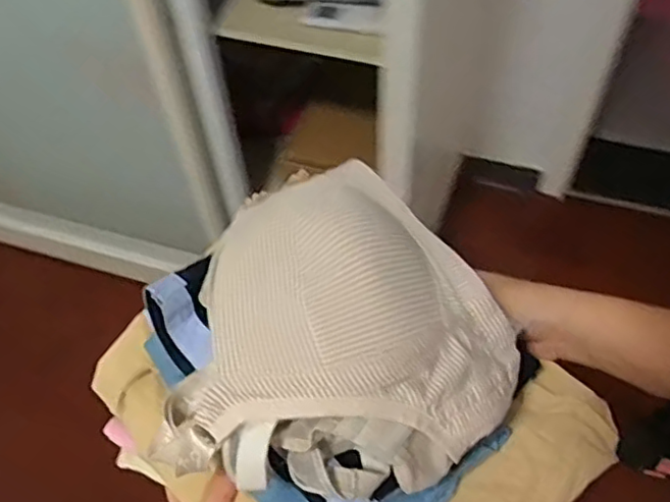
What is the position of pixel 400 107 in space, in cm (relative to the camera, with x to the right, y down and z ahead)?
(9.7, -21.3, 99.1)

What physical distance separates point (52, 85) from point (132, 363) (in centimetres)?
116.3

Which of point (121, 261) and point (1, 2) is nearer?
point (1, 2)

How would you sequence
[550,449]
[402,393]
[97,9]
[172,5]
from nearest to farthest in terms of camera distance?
[402,393] < [550,449] < [172,5] < [97,9]

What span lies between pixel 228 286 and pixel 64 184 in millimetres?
1423

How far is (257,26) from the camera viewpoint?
1.101 meters

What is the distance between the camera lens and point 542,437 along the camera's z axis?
0.402m

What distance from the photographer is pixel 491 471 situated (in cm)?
39.9

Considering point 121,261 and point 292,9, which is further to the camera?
point 121,261

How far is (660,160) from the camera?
6.631 ft

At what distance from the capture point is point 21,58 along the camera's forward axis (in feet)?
4.621

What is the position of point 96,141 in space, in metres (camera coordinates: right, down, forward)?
(-0.541, -0.248, 1.512)

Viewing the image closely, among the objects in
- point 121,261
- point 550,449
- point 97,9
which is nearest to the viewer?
point 550,449

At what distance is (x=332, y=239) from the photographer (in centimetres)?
33.9

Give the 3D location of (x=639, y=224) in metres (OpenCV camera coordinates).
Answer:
(0.858, -0.074, 1.850)

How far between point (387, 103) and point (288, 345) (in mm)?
770

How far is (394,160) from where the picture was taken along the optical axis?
1.058 metres

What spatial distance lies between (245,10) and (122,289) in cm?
88.3

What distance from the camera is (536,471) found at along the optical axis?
1.282 ft

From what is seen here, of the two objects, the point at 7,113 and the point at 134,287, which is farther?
the point at 134,287

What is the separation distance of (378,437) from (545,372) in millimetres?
180

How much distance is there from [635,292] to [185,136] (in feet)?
4.744

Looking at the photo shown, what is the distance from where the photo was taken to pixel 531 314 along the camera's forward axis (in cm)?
43.0
